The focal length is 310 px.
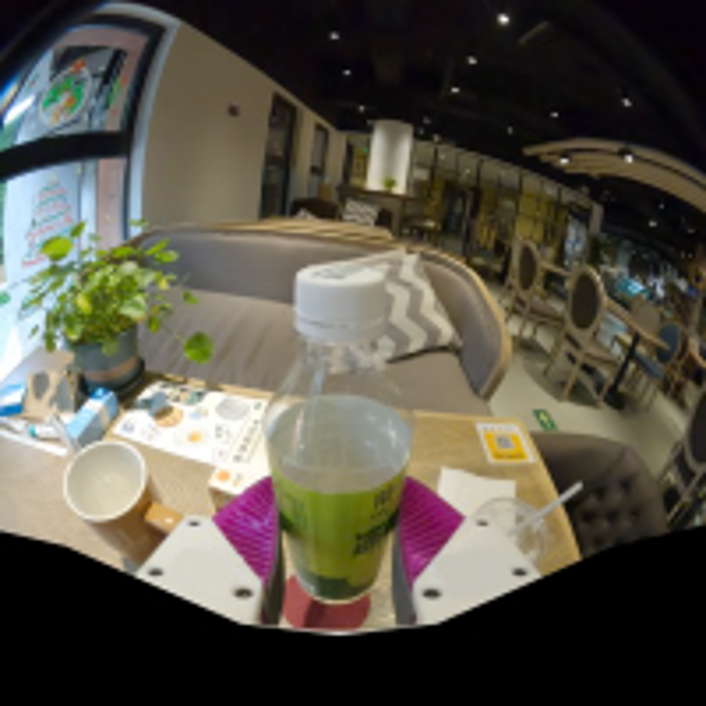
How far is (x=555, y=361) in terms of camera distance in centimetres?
247.5

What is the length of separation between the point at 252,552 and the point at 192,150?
7.866ft

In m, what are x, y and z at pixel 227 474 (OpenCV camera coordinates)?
(-0.132, 0.130, 0.291)

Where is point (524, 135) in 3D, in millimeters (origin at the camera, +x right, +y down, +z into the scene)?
(2893, -3592, 3474)

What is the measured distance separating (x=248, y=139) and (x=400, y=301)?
8.371ft

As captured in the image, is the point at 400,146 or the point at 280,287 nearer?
the point at 280,287

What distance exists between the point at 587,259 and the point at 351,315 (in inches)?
277.95

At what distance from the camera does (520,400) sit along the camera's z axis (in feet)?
6.033

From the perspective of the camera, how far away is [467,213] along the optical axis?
5103 mm

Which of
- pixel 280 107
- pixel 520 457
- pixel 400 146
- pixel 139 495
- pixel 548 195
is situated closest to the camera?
pixel 139 495

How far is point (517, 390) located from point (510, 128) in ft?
14.407

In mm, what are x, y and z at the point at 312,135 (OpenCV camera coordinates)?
(-618, -3518, 4046)

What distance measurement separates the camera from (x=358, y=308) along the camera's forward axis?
7.8cm

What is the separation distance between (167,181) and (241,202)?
47.79 inches

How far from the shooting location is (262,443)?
34.0cm

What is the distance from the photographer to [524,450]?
0.463m

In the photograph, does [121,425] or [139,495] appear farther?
[121,425]

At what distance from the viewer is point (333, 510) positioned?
0.088 meters

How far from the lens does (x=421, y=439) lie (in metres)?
0.462

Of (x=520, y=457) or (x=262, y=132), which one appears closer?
(x=520, y=457)

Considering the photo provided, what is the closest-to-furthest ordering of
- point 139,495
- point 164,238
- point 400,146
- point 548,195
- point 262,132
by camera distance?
1. point 139,495
2. point 164,238
3. point 262,132
4. point 400,146
5. point 548,195

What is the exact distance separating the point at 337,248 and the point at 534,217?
18.721 ft

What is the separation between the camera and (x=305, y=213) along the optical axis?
3.434 m
